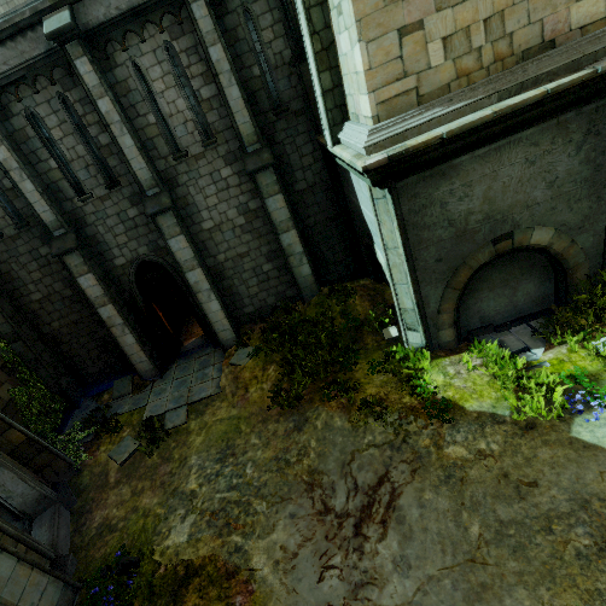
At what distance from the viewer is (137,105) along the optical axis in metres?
10.9

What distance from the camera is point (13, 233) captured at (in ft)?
39.1

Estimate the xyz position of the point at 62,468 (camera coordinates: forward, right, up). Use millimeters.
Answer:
(10688, -7020, -4838)

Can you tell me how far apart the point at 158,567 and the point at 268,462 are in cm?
305

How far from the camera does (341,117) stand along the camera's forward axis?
9.16 metres

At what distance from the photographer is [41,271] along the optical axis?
12.5 m

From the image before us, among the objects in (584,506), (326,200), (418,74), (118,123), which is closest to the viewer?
(584,506)

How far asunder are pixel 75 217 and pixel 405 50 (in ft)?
33.7

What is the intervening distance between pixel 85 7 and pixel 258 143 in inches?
200

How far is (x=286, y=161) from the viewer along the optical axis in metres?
12.0

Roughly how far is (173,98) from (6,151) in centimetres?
477

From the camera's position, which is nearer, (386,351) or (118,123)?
(386,351)

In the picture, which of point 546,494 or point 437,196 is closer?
point 546,494

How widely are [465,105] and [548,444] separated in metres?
6.26

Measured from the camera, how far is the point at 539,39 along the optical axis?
7303mm

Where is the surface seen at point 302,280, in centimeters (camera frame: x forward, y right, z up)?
(1279, -4, 71)

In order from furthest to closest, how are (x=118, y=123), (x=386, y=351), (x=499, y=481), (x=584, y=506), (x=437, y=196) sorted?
(x=118, y=123) → (x=386, y=351) → (x=437, y=196) → (x=499, y=481) → (x=584, y=506)

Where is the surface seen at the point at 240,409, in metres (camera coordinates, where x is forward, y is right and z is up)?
(10.78, -1.79, -3.06)

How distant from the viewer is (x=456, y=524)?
6.49 metres

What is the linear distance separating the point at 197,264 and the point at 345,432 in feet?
22.9

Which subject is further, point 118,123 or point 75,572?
point 118,123

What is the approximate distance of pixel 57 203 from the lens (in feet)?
37.9

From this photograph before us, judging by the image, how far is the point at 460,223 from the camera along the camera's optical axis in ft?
27.1
